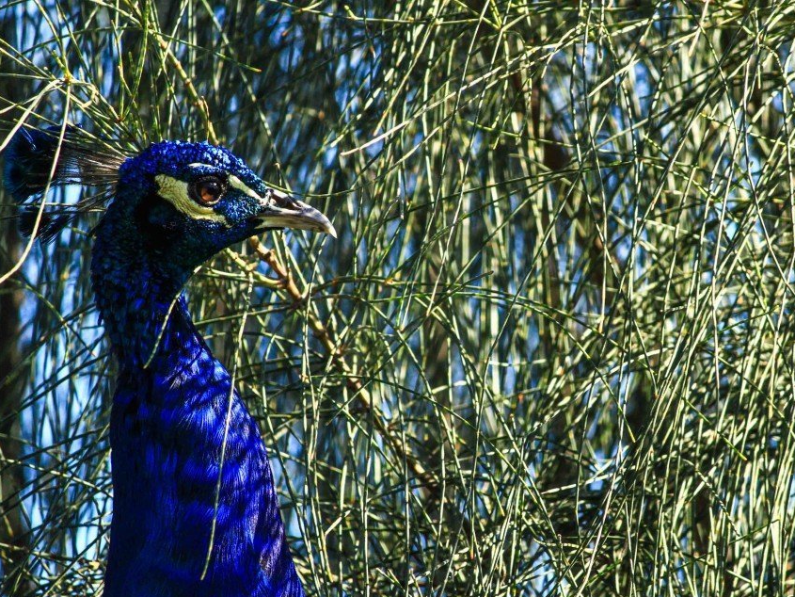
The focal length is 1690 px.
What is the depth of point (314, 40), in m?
0.964
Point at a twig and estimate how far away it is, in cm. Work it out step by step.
Location: (345, 367)
Endpoints: (253, 236), (434, 492)
Size in the image = sqrt((434 - 253)**2 + (492 - 236)**2) = 314 px
Real size ~ 15.1 cm
Distance = focal length * real size / size in the image = 1690 * 15.1 / 314 = 81.3 cm
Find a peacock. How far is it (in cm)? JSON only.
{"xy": [175, 389], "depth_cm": 76.9}
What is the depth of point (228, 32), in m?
0.936
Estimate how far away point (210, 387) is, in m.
0.774
